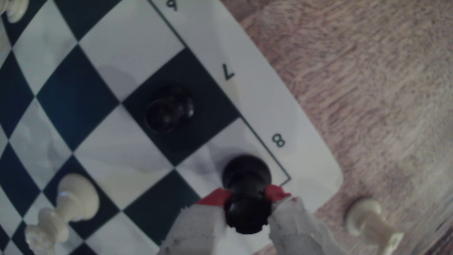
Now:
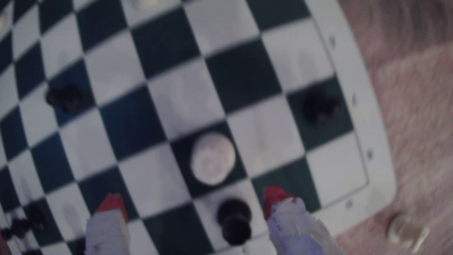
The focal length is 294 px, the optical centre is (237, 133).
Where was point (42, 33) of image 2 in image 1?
out of view
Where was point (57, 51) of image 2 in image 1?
out of view
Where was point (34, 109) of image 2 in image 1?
out of view
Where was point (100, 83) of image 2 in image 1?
out of view
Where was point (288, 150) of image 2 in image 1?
[155, 169]
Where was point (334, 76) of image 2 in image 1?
[183, 49]
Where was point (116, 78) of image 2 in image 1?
out of view
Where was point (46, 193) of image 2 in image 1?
out of view
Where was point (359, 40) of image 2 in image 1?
out of view
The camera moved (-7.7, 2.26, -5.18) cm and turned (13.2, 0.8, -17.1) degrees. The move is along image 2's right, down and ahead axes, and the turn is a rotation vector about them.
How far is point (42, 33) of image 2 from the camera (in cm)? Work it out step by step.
In image 1: out of view, so can't triangulate
Depth: about 15.6 cm
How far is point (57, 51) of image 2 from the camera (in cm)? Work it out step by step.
In image 1: out of view, so can't triangulate
Depth: about 15.8 cm
